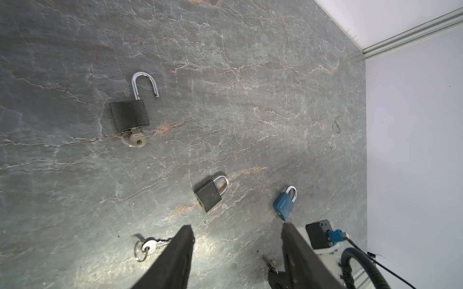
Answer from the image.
**Question:** open gripper how much for the small dark padlock @ (208, 195) (cm)? Answer in JSON.
**Answer:** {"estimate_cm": 3.3}

**Question:** Give me the range from the camera to the blue padlock @ (283, 206). [cm] Answer in JSON.
**Answer:** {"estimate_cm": 30.3}

**Question:** how long the blue padlock @ (283, 206) in real life
[cm] Answer in JSON.
**Answer:** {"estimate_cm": 6.7}

**Question:** Compute the depth of the small dark padlock @ (208, 195) in camera coordinates. [cm] Answer in JSON.
**Answer:** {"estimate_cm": 22.2}

